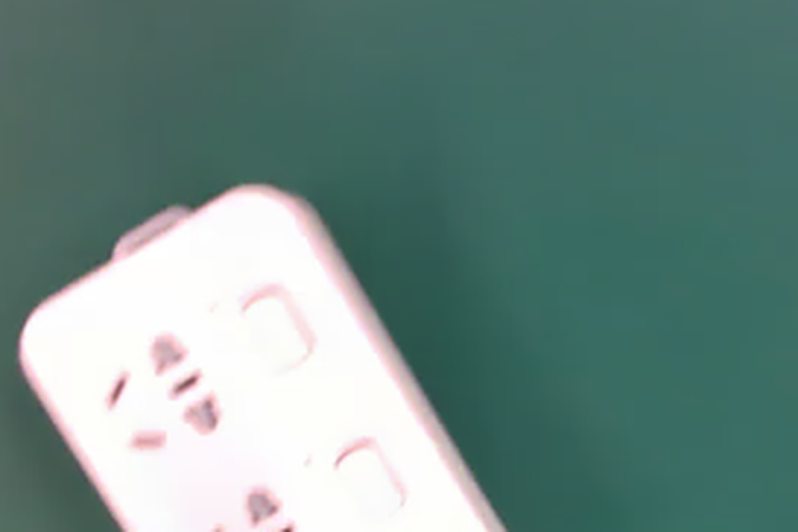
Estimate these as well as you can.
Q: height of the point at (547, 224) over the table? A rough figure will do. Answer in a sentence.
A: The point at (547, 224) is 0 cm above the table.
